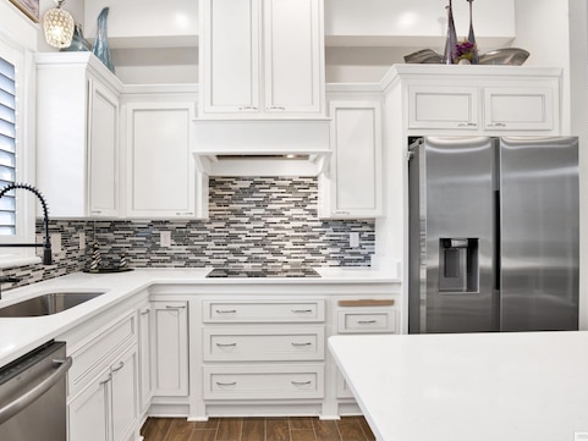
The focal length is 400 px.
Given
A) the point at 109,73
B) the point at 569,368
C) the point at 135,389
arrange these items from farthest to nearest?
the point at 109,73, the point at 135,389, the point at 569,368

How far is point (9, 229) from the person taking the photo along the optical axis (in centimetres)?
197

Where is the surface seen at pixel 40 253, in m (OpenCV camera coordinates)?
(-1.46, 0.19, 2.21)

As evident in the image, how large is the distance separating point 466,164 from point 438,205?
0.28m

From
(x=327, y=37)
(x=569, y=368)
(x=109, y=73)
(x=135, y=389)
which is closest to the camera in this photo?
(x=569, y=368)

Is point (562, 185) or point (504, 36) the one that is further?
point (504, 36)

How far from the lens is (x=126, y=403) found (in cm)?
196

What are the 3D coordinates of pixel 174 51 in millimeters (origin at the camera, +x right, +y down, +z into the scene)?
(-923, -1294, 3027)

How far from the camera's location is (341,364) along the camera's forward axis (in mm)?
1013

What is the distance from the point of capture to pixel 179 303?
2.44 m

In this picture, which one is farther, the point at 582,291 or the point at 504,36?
the point at 504,36

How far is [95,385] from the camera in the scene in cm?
160

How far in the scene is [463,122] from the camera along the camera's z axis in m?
2.59

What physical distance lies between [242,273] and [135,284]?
92cm

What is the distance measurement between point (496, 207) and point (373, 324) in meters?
0.99

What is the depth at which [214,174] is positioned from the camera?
2.95 m

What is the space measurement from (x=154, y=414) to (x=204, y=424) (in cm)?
34

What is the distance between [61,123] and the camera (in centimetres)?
220

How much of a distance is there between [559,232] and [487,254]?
0.42 meters

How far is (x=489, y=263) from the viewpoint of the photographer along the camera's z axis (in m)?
2.32

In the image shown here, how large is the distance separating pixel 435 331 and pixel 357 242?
3.13 feet

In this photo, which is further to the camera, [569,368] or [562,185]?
[562,185]

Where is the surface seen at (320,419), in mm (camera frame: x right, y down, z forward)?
(163, 1245, 2512)
